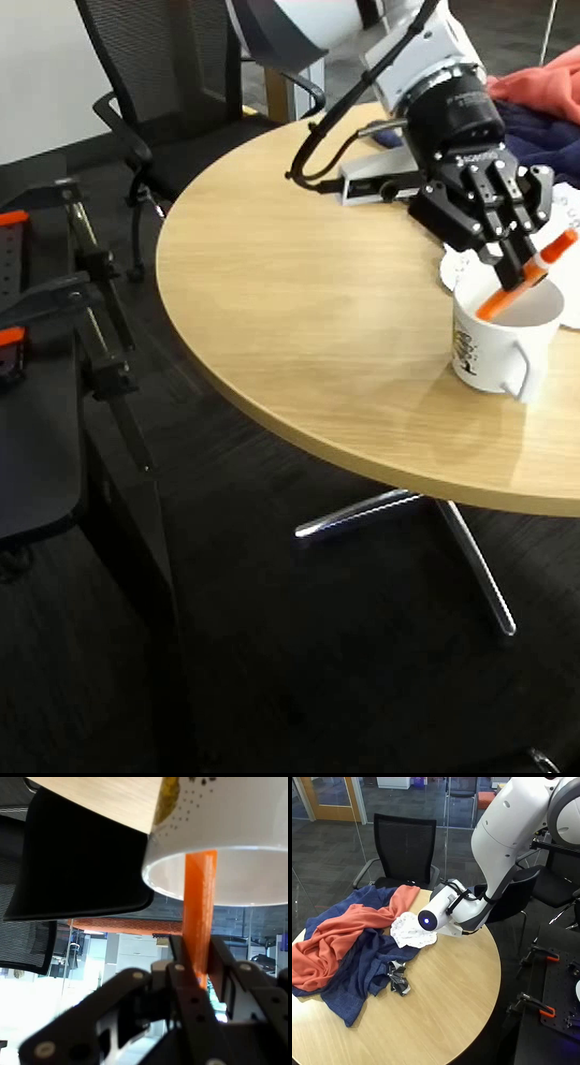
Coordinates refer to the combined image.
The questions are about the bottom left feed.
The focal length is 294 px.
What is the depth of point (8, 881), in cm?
132.9
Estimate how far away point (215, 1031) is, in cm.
8.1
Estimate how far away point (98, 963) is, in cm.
525.3
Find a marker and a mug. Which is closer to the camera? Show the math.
Marker: pixel (199, 900), depth ≈ 14.4 cm
Mug: pixel (251, 825), depth ≈ 10.4 cm
Compare the depths: 10.4 < 14.4
Closer to the camera: mug
